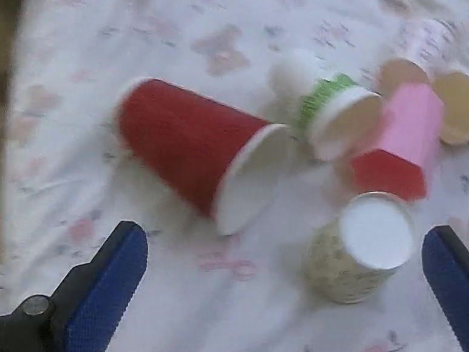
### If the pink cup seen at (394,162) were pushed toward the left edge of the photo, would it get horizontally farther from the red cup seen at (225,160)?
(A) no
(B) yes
(A)

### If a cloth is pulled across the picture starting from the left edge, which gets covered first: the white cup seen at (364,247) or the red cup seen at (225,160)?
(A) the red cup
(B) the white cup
(A)

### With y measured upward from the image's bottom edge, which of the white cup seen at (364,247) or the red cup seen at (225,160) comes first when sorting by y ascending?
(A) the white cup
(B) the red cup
(A)

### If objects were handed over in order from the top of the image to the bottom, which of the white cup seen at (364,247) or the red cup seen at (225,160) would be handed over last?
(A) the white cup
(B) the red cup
(A)

